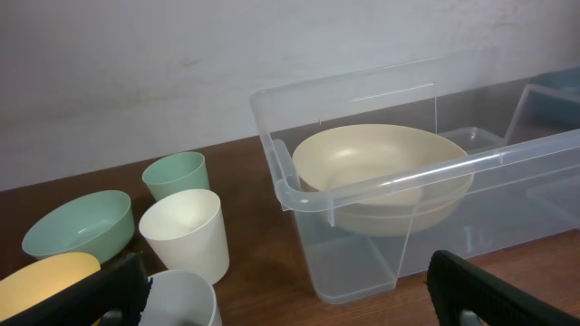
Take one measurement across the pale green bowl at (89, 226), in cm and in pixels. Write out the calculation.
Real span ≈ 11.9 cm
Opposite edges: (33, 226), (133, 226)
Span in pixels = 133 - 33 = 100 px
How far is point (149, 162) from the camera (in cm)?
59.7
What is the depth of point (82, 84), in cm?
52.0
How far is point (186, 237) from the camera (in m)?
0.252
